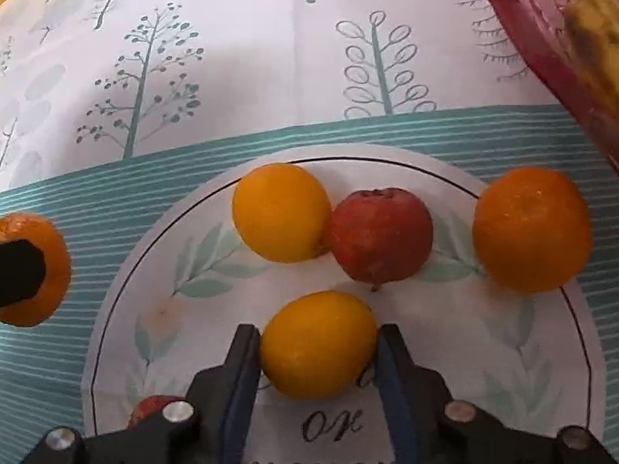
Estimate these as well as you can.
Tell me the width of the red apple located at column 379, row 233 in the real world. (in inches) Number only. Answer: 1.3
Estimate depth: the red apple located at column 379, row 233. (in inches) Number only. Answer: 4.5
